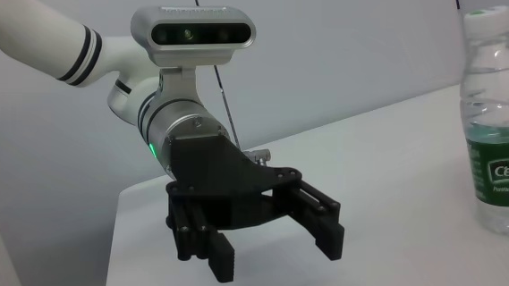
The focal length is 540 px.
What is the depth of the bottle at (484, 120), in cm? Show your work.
Actual size ≈ 17.9 cm
Edges: (484, 9), (484, 225)
Size in pixels = 225 - 9 = 216 px
Distance from the camera = focal length · actual size / size in pixels = 540 · 17.9 / 216 = 44.8 cm
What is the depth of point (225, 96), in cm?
86.0
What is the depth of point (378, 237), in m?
0.49
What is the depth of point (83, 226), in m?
0.86
